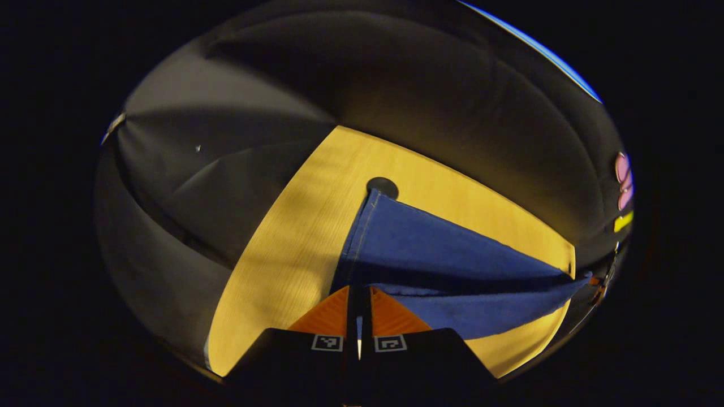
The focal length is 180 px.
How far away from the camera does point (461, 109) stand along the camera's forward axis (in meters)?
0.18

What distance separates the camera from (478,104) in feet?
0.52

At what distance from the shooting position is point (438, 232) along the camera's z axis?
210 mm

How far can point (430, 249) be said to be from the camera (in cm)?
20.0

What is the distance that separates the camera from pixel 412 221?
210mm

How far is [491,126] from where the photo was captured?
0.18m

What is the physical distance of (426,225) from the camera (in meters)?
0.21

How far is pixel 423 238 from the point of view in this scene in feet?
0.67

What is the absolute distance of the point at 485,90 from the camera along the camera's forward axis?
13.1 centimetres
